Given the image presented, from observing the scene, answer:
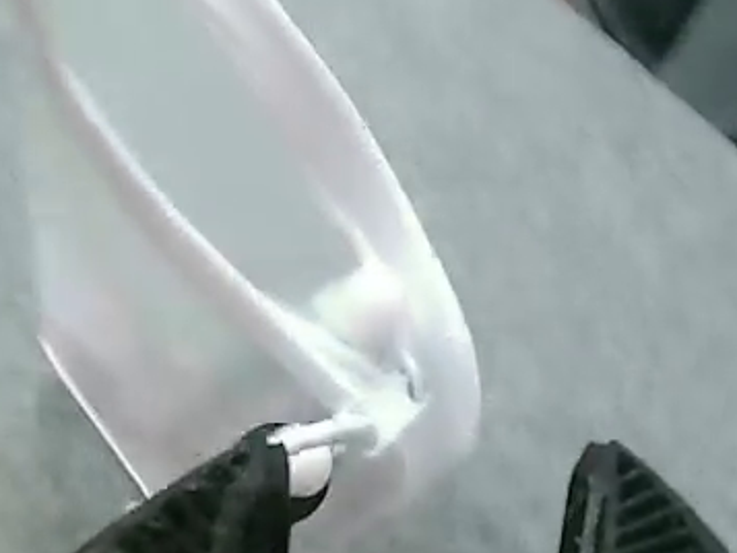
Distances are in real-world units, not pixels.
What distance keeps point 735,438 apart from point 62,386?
281 millimetres

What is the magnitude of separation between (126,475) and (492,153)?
24.7cm

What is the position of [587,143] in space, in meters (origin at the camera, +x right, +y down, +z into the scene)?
(0.115, -0.070, 0.498)

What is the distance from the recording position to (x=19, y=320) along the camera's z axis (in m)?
0.361

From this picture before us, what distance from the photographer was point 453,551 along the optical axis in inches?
13.59

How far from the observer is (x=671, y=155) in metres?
0.508

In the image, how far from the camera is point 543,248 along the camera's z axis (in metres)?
0.447

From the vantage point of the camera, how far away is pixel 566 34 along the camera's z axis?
551 mm

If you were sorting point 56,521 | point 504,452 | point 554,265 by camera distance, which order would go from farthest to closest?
point 554,265, point 504,452, point 56,521

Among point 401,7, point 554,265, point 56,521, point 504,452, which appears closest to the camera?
point 56,521

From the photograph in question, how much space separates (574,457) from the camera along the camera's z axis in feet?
1.253

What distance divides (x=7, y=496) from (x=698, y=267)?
1.082 ft

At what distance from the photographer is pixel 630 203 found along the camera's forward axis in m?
0.479

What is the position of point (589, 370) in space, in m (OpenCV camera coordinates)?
(0.097, 0.041, 0.410)

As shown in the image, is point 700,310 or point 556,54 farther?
point 556,54

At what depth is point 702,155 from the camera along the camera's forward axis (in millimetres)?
514

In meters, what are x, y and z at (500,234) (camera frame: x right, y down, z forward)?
(0.063, -0.020, 0.446)

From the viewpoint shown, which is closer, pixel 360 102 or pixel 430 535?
pixel 430 535

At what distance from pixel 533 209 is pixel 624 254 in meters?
0.049

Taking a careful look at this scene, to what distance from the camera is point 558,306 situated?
1.403ft

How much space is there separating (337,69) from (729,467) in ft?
0.880

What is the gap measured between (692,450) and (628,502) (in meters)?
0.304

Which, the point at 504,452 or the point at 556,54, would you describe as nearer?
the point at 504,452
